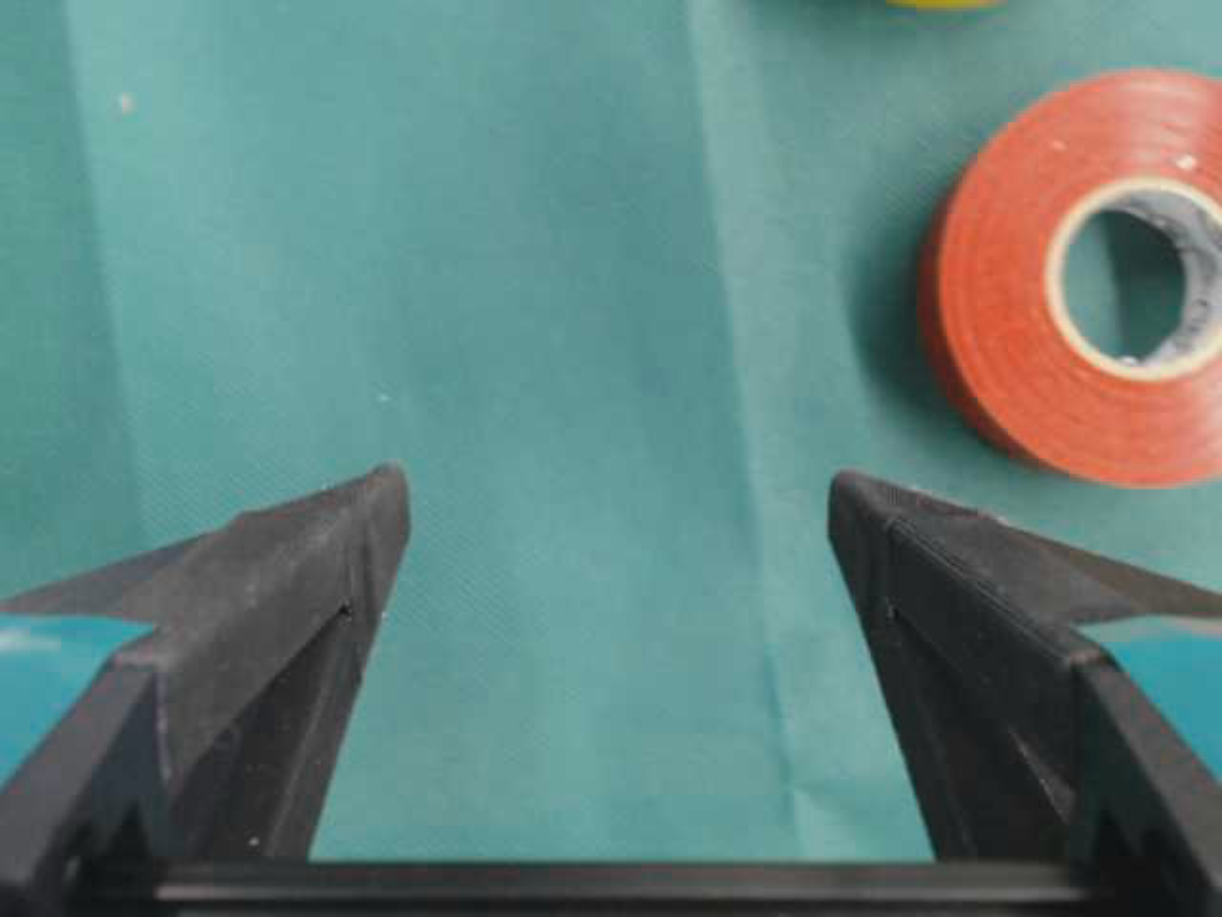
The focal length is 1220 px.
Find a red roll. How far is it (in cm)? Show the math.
Pixel: (1127, 142)
Endpoints: (1071, 88), (1071, 474)
Size in the image = 474 - 88 = 386 px
Physical size ≈ 6.9 cm
Distance from the camera = focal length × physical size / size in the image = 1220 × 6.9 / 386 = 21.8 cm
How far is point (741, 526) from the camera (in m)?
0.233
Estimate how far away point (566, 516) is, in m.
0.232
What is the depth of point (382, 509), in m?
0.153
